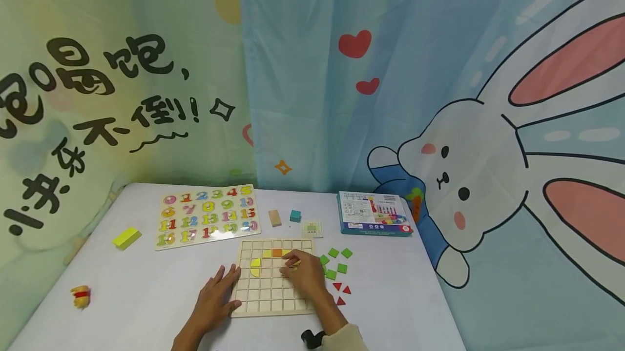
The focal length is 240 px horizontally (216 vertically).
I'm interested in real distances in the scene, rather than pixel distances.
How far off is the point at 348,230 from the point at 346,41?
1.863 feet

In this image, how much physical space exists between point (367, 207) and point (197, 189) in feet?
1.872

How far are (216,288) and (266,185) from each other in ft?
1.429

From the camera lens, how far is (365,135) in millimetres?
742

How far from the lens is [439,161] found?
2.386 ft

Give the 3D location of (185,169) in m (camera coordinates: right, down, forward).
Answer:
(-0.424, -0.024, 0.859)

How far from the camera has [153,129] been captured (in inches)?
28.43

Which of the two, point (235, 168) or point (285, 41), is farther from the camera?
point (235, 168)

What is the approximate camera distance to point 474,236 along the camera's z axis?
57.7 centimetres

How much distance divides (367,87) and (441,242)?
0.522m

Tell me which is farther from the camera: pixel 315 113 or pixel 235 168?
pixel 235 168

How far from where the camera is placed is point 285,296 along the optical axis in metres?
0.608

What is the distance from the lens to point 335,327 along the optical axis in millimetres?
476

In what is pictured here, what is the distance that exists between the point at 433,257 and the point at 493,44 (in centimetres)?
61.6

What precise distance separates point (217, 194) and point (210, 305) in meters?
0.393

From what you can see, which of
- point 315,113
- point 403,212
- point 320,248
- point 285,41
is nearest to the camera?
point 285,41

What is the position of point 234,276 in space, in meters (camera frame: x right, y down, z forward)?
(-0.178, 0.286, 0.616)

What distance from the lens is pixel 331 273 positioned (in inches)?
25.99

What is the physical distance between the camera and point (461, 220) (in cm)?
62.2

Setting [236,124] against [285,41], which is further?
[236,124]

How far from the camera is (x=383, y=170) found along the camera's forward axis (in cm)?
85.5

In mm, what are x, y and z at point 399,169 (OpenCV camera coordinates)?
(325, -23, 819)

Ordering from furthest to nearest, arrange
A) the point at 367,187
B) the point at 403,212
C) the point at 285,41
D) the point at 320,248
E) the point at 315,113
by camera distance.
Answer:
the point at 367,187 → the point at 403,212 → the point at 320,248 → the point at 315,113 → the point at 285,41
